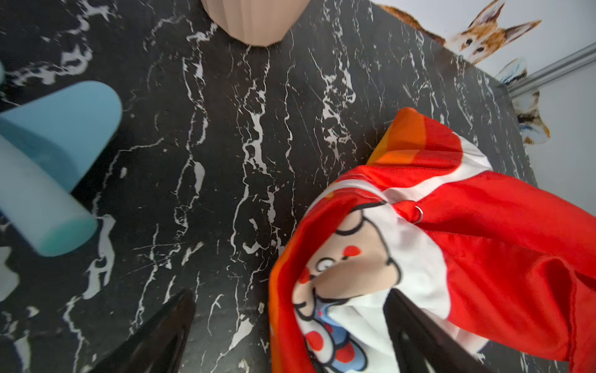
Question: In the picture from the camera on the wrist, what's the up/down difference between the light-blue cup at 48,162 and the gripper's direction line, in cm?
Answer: 3.7 up

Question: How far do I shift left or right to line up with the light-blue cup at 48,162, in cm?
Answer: 16.2 to the left

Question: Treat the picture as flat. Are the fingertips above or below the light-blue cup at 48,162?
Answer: below

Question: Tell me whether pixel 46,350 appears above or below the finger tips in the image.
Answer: below

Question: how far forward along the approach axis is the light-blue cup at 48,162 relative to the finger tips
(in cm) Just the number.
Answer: 6.7

